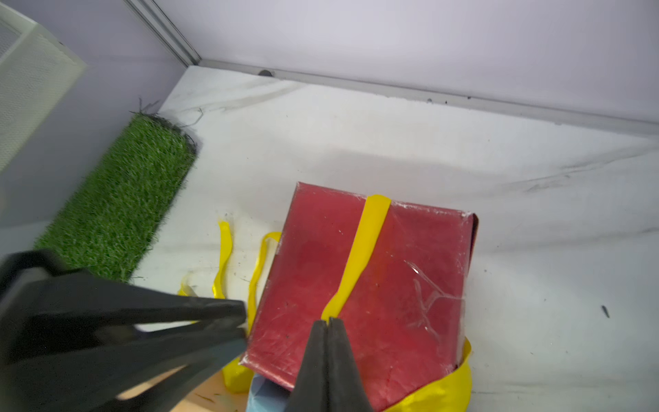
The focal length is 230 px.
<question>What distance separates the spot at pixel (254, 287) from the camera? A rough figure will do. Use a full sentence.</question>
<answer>Looking through the camera, the spot at pixel (254, 287) is about 27cm away.</answer>
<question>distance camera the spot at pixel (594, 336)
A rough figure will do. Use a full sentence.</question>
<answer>Along the camera's viewing axis, the spot at pixel (594, 336) is 17cm out.</answer>
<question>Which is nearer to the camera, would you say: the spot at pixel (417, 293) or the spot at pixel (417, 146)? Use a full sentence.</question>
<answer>Weighing the spot at pixel (417, 293) against the spot at pixel (417, 146) for camera distance, the nearer is the spot at pixel (417, 293).</answer>
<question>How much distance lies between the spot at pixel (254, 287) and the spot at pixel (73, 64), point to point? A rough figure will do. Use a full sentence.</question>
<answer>The distance of the spot at pixel (254, 287) from the spot at pixel (73, 64) is about 35cm.</answer>
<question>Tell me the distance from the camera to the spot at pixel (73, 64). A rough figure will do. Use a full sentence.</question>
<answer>The spot at pixel (73, 64) sits 30cm from the camera.</answer>
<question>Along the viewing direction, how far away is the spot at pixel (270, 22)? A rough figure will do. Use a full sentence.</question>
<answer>The estimated depth of the spot at pixel (270, 22) from the camera is 34cm.</answer>
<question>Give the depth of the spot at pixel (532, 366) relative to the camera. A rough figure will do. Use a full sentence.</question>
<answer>The range from the camera to the spot at pixel (532, 366) is 17cm.</answer>
